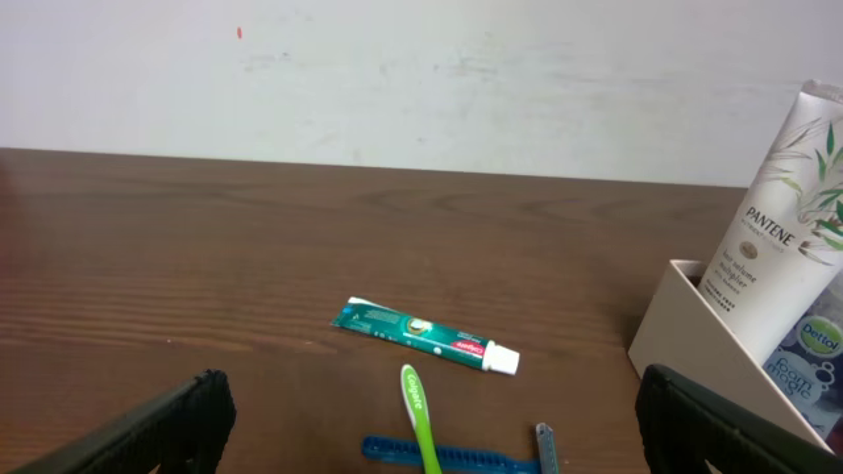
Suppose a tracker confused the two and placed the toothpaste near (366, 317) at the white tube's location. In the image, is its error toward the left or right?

right

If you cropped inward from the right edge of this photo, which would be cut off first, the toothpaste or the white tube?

the white tube

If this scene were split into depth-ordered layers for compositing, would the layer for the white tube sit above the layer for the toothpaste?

yes

